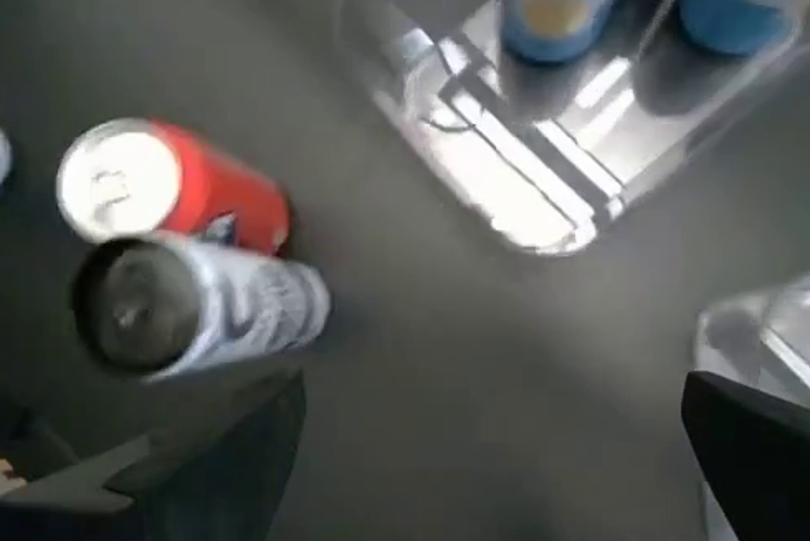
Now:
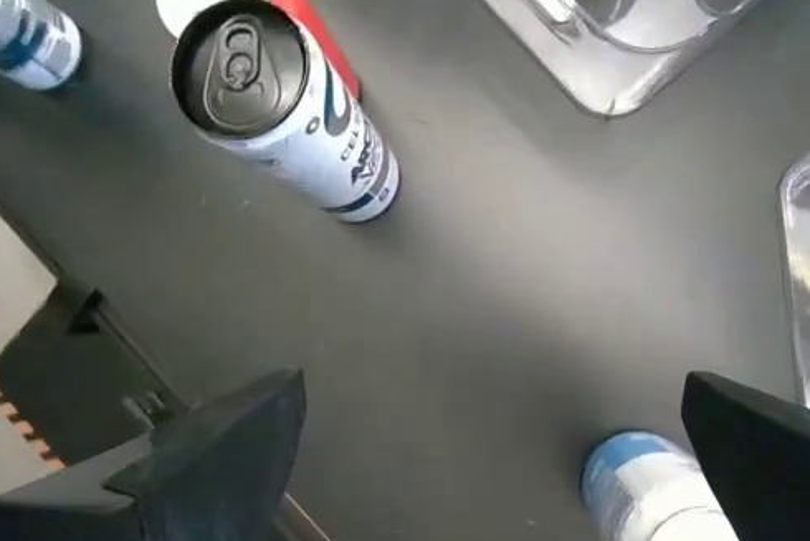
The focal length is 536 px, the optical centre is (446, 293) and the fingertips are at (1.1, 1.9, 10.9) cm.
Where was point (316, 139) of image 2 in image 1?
[220, 351]
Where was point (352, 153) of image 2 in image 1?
[264, 334]
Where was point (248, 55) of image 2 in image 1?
[143, 292]
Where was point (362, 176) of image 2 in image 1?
[282, 335]
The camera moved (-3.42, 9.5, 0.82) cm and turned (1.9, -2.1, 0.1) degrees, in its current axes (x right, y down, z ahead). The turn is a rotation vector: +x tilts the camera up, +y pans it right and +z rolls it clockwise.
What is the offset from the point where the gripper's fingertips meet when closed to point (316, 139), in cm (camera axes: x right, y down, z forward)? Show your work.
In image 1: (220, 351)
Lens distortion: small
Without the rotation = (220, 351) rotated by (-1.9, 2.1, -0.1) degrees = (242, 368)
Parallax in y = 368 - 139 = 229 px
Pixels from centre = 368 - 293 = 75 px
Depth = (focal length × move down - pixels from centre × move ahead) / parallax = (536 × 9.5 - 75 × 0.82) / 229 = (5092 - 61.5) / 229 = 5030.5 / 229 = 22.0 cm
Right of the camera = (x - centre x) × depth / focal length = (316 - 446) × 22.0 / 536 = -5.3 cm
Down from the camera = (y - centre y) × depth / focal length = (139 - 293) × 22.0 / 536 = -6.3 cm
From the fingertips = (right, down, depth) - fingertips = (-5.3, -6.3, 22.0) - (1.1, 1.9, 10.9) = (-6.4, -8.2, 11.1) cm
Between the fingers? no
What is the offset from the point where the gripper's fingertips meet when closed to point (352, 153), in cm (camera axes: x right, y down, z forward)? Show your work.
In image 1: (264, 334)
Lens distortion: small
Without the rotation = (264, 334) rotated by (-1.9, 2.1, -0.1) degrees = (285, 352)
Parallax in y = 352 - 153 = 199 px
Pixels from centre = 352 - 293 = 59 px
Depth = (focal length × move down - pixels from centre × move ahead) / parallax = (536 × 9.5 - 59 × 0.82) / 199 = (5092 - 48.38) / 199 = 5043.62 / 199 = 25.3 cm
Right of the camera = (x - centre x) × depth / focal length = (352 - 446) × 25.3 / 536 = -4.4 cm
Down from the camera = (y - centre y) × depth / focal length = (153 - 293) × 25.3 / 536 = -6.6 cm
From the fingertips = (right, down, depth) - fingertips = (-4.4, -6.6, 25.3) - (1.1, 1.9, 10.9) = (-5.5, -8.5, 14.4) cm
Between the fingers? no
